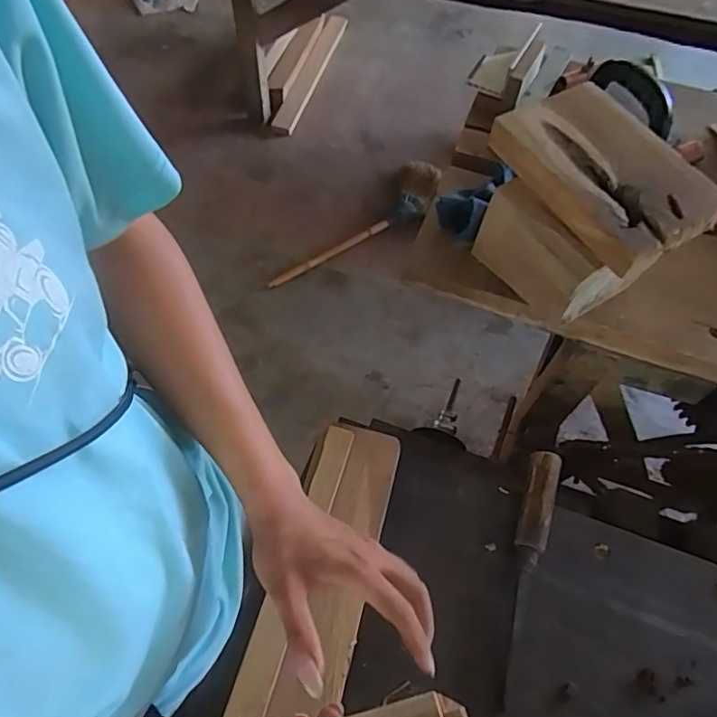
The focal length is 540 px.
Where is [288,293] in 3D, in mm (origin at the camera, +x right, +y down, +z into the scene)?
(-230, -209, 1788)

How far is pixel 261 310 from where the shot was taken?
5.717ft

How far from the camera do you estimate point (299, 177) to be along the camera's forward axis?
2.111 m

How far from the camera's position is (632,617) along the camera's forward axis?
1.775 feet

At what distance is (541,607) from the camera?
0.535m

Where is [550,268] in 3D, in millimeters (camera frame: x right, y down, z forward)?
(198, -92, 579)

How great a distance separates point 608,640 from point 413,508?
0.757ft

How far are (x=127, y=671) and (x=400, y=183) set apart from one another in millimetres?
1937

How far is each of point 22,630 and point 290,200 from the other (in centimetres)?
204.0

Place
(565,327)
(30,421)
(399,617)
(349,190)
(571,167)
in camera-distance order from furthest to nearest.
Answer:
(349,190), (565,327), (571,167), (399,617), (30,421)

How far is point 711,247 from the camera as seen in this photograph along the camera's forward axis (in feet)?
2.346

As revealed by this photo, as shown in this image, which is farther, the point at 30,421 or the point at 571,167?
the point at 571,167

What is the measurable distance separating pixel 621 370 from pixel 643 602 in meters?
0.272

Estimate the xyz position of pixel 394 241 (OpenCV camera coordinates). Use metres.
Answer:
(0.118, -0.383, 1.849)

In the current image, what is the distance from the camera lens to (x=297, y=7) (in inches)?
73.83

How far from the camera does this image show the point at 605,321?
64.1cm

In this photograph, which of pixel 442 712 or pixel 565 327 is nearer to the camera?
pixel 442 712

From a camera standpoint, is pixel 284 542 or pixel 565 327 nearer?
pixel 284 542

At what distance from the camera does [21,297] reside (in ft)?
0.657

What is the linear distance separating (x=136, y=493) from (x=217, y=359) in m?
0.117

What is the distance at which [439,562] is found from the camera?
1.795 ft

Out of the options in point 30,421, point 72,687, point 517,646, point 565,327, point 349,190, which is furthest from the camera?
point 349,190

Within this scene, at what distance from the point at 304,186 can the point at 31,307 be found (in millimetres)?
2011
